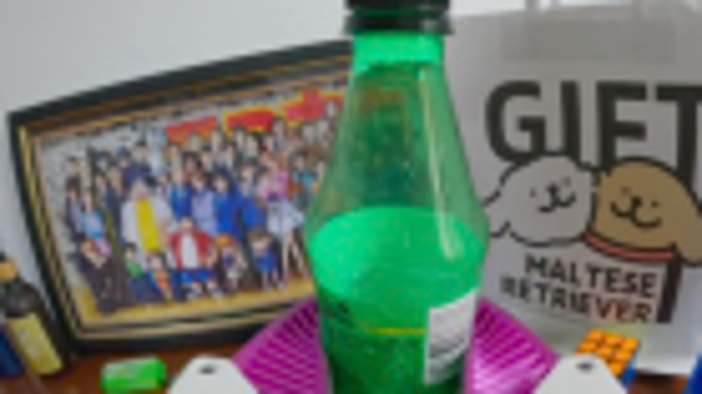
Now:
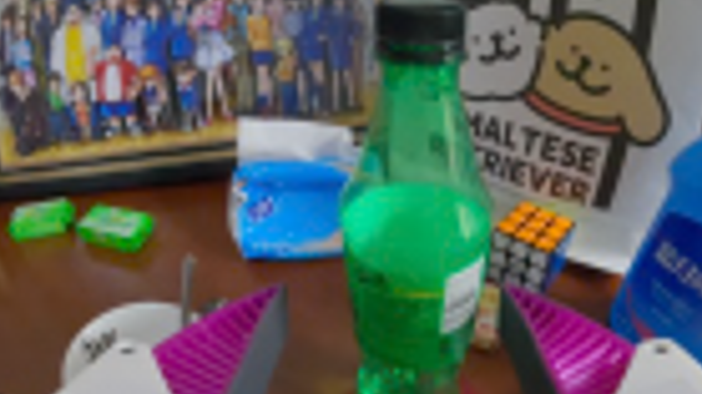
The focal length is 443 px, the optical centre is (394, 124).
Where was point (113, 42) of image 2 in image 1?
[184, 214]
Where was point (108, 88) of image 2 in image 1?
[185, 256]
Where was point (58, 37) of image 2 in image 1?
[127, 210]
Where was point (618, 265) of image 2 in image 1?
[682, 367]
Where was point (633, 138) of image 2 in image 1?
[687, 261]
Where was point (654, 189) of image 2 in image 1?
out of view
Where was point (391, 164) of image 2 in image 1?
moved
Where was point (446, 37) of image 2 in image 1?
moved
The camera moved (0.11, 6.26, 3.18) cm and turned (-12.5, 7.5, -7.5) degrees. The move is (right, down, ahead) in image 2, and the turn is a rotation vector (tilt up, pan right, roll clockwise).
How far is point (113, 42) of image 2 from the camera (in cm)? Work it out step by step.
Same point in image 1: (184, 214)
Lens distortion: too large to triangulate
Estimated depth ≈ 43.5 cm
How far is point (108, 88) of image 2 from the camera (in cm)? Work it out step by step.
Same point in image 1: (185, 256)
Lens distortion: too large to triangulate
Estimated depth ≈ 44.3 cm
